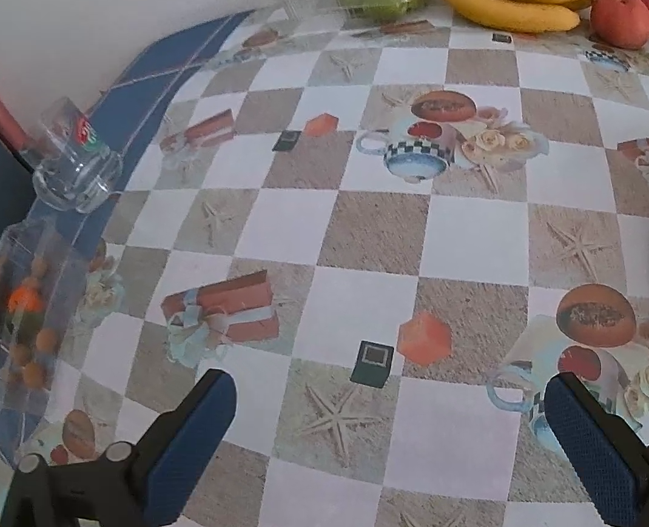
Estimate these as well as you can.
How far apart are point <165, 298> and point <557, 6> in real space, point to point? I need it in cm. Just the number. 47.4
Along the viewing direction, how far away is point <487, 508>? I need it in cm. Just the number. 14.8
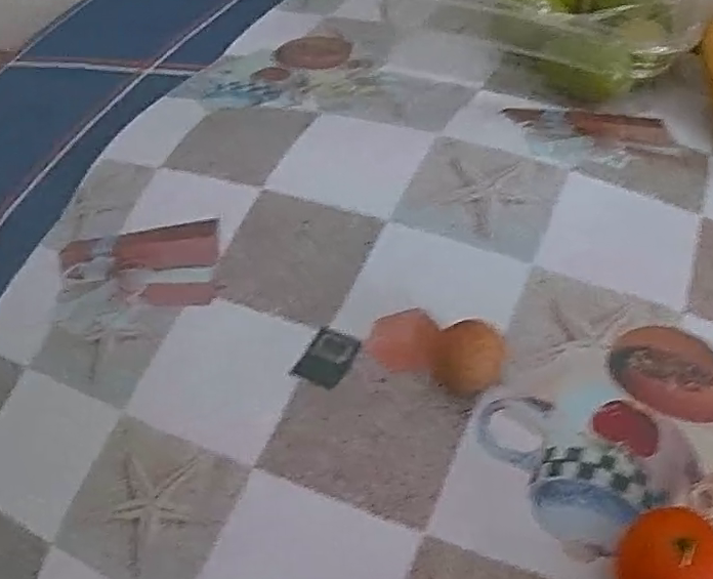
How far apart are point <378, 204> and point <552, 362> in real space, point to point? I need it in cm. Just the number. 11.1
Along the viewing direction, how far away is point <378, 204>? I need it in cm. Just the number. 29.2
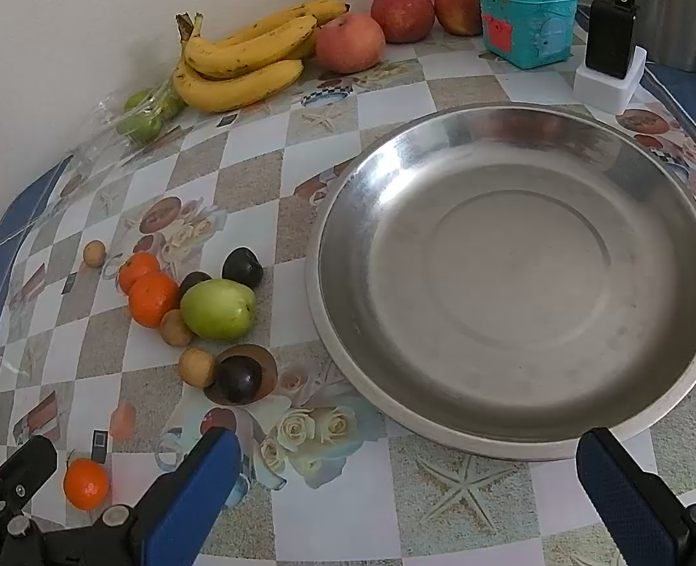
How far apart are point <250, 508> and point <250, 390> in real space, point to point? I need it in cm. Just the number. 6.7
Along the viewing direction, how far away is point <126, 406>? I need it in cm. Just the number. 24.9
